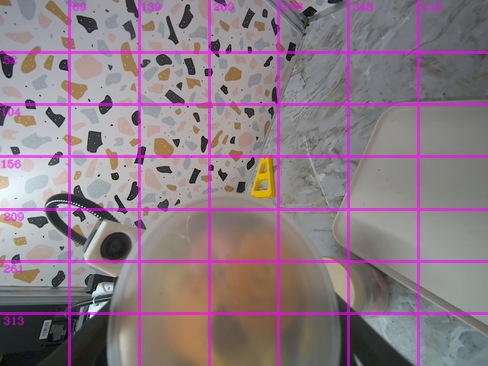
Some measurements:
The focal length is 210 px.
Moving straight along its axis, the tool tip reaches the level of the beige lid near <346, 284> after 0.135m.
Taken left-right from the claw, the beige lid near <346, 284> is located 0.166m right.
